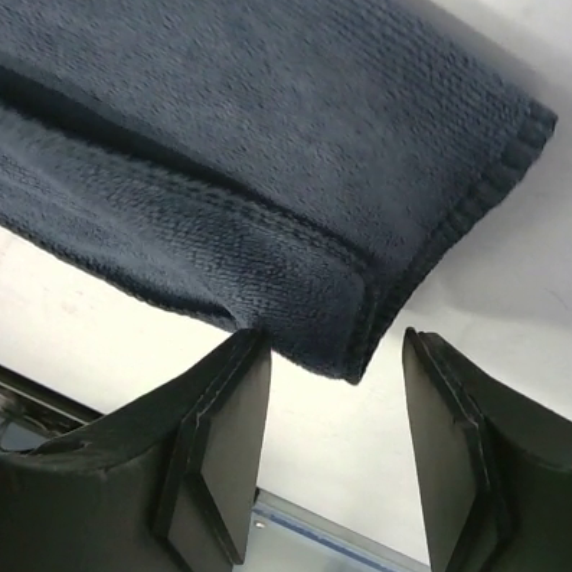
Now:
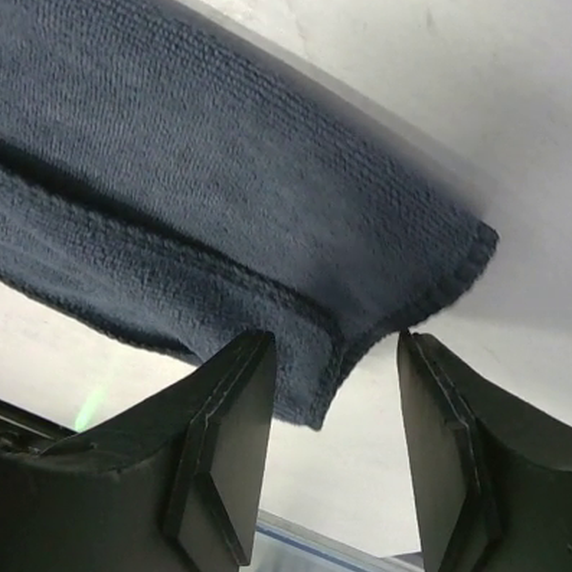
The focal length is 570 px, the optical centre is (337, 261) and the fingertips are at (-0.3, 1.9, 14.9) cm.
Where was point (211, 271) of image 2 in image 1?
[227, 208]
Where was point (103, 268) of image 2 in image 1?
[111, 209]
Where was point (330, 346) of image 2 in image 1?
[363, 290]
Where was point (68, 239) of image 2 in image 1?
[71, 177]
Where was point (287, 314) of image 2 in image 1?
[315, 255]
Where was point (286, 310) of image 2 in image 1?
[313, 250]
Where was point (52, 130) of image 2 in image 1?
[56, 39]
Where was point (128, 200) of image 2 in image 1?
[139, 123]
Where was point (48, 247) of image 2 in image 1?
[59, 190]
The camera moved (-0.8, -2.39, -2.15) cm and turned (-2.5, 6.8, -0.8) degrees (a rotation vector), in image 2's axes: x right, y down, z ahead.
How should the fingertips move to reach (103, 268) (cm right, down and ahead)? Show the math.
Match in image 1: (111, 209)
Lens distortion: small
With the camera's turn undone = (111, 209) rotated by (2.5, -6.8, 0.8) degrees = (28, 176)
Shift in y = 176 - 268 = -92 px
Pixels from centre = 176 - 261 = -85 px
Depth = (focal length · move down - pixels from centre · move ahead) / shift = (570 · (-2.39) - (-85) · (-2.15)) / (-92) = (-1362.3 - 182.75) / (-92) = -1545.05 / (-92) = 16.8 cm
Right of the camera = (x - centre x) · depth / focal length = (103 - 337) · 16.8 / 570 = -6.9 cm
Down from the camera = (y - centre y) · depth / focal length = (268 - 261) · 16.8 / 570 = 0.2 cm
From the fingertips = (right, down, depth) - fingertips = (-6.9, 0.2, 16.8) - (-0.3, 1.9, 14.9) = (-6.6, -1.7, 1.9) cm
Between the fingers? no
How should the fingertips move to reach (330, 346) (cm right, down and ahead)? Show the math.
Match in image 1: (363, 290)
Lens distortion: small
With the camera's turn undone = (363, 290) rotated by (2.5, -6.8, 0.8) degrees = (295, 265)
Shift in y = 265 - 346 = -81 px
Pixels from centre = 265 - 261 = 4 px
Depth = (focal length · move down - pixels from centre · move ahead) / shift = (570 · (-2.39) - 4 · (-2.15)) / (-81) = (-1362.3 - (-8.6)) / (-81) = -1353.7 / (-81) = 16.7 cm
Right of the camera = (x - centre x) · depth / focal length = (330 - 337) · 16.7 / 570 = -0.2 cm
Down from the camera = (y - centre y) · depth / focal length = (346 - 261) · 16.7 / 570 = 2.5 cm
From the fingertips = (right, down, depth) - fingertips = (-0.2, 2.5, 16.7) - (-0.3, 1.9, 14.9) = (0.1, 0.6, 1.8) cm
Between the fingers? maybe
